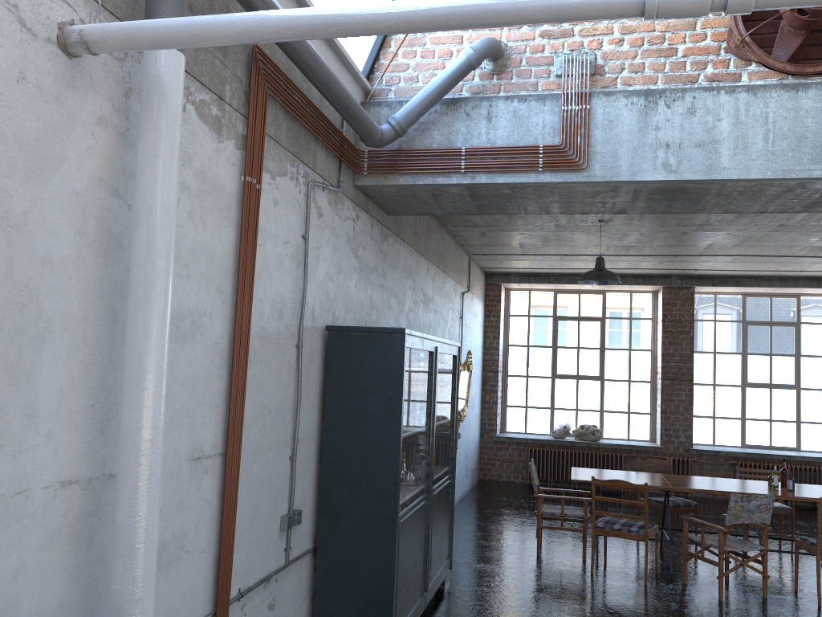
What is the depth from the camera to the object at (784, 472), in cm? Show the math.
Edges: (783, 458), (783, 490)
Real size across the line of sight ≈ 34.2 cm
Size in pixels = 490 − 458 = 32 px
Focal length ≈ 710 px
Depth = focal length × real size / size in pixels = 710 × 34.2 / 32 = 758.8 cm
